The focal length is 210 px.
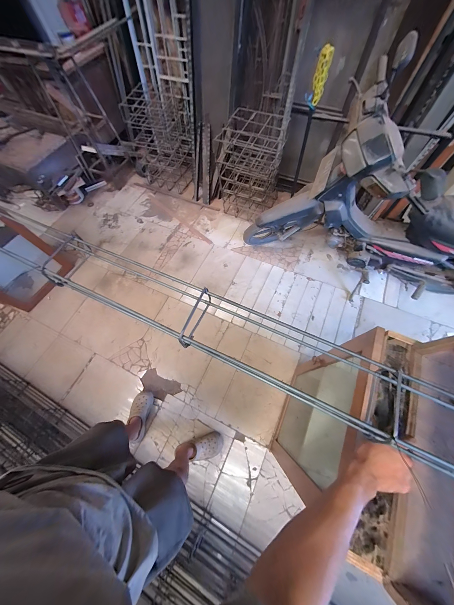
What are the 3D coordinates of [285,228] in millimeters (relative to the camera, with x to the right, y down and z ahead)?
(440, -564, 1603)

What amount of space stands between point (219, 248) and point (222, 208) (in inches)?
18.28

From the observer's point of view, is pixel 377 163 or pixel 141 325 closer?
pixel 377 163

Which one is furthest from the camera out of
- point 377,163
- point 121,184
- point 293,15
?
point 121,184

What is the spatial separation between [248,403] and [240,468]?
0.345 metres

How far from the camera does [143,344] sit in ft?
5.102

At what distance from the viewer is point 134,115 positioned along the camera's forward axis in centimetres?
184.3

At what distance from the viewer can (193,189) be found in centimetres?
221.6

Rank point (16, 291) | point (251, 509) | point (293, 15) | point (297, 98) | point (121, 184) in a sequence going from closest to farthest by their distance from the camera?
1. point (251, 509)
2. point (293, 15)
3. point (297, 98)
4. point (16, 291)
5. point (121, 184)

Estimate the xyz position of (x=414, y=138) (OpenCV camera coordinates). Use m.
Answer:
(1.287, -1.127, 1.455)

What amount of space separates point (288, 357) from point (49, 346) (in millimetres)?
1770

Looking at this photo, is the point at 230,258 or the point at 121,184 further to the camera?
the point at 121,184

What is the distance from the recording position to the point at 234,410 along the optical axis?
4.387ft

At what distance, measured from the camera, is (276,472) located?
3.864 feet

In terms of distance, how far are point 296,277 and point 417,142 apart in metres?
1.208

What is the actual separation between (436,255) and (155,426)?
1.962 metres

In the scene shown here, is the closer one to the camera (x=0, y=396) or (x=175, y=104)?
(x=0, y=396)

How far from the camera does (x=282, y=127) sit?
1.690 m

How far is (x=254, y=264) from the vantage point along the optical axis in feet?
5.845

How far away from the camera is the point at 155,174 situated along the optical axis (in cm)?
225.9

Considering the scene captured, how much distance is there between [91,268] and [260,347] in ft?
5.364

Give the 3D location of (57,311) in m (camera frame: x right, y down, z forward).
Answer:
(-1.416, 0.079, 1.765)

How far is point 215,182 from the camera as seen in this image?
1.953 meters
